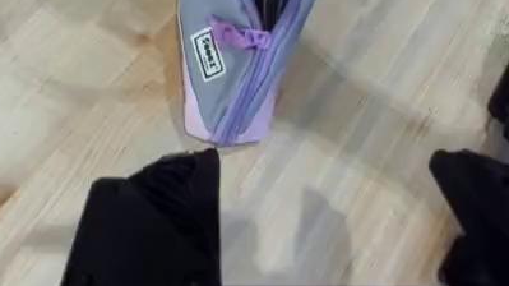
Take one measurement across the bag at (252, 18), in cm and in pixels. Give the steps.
True size ≈ 10.3 cm
Edges: (179, 18), (305, 18)
Size in the image = 305 − 179 = 126 px
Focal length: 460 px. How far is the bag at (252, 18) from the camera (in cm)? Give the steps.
Depth = focal length × true size / size in the image = 460 × 10.3 / 126 = 37.6 cm
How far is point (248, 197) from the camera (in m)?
0.39
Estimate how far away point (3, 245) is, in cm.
34.3
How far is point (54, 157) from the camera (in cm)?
36.7
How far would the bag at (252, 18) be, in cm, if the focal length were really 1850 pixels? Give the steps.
Depth = focal length × true size / size in the image = 1850 × 10.3 / 126 = 151.2 cm
